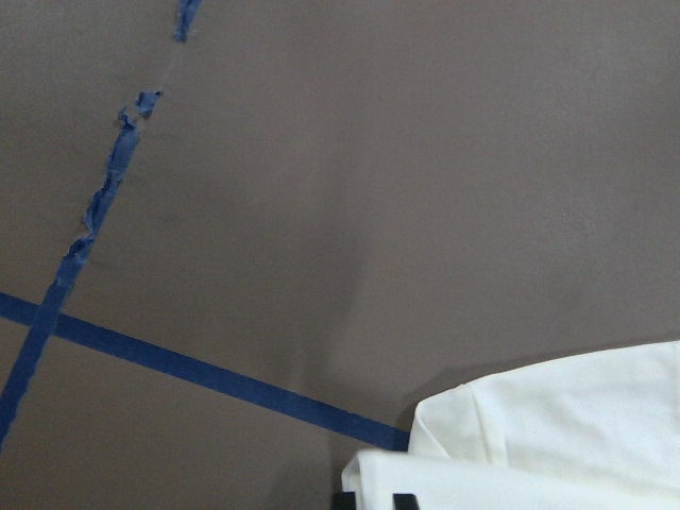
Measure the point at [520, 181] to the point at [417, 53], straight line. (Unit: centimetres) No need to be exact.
8cm
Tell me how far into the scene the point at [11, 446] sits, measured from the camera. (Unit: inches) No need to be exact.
8in
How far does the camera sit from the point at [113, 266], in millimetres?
220mm
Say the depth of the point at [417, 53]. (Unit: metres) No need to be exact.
0.25m
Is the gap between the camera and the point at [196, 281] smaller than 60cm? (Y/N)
Y
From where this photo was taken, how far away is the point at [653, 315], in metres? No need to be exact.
0.24m
